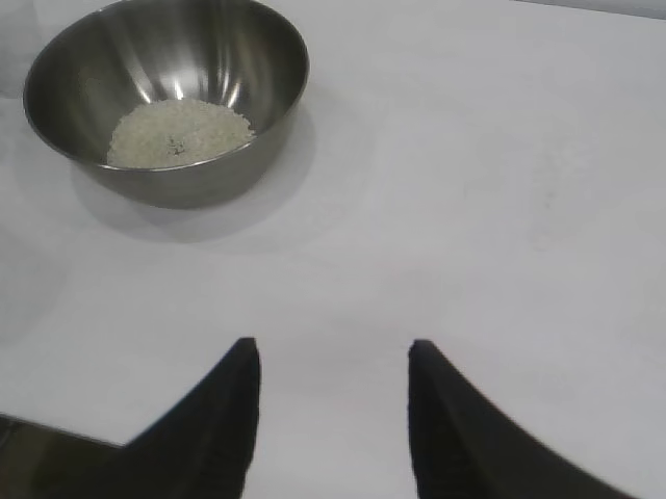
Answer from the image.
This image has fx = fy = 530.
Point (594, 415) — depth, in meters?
The depth is 0.249m.
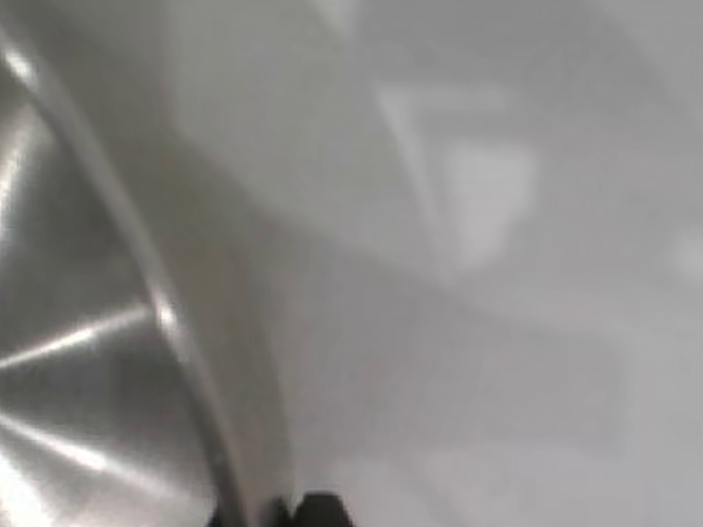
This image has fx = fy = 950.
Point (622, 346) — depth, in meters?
The depth is 0.117m.
